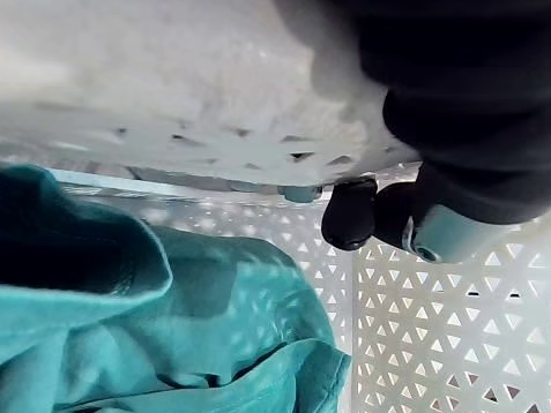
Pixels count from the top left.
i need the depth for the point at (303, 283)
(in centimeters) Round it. 19 centimeters
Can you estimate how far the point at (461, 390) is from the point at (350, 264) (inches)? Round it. 4 inches
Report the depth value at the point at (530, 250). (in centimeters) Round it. 15 centimeters
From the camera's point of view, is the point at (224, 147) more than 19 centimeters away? no
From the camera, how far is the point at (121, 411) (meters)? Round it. 0.13 meters
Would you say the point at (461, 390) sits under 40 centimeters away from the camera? yes
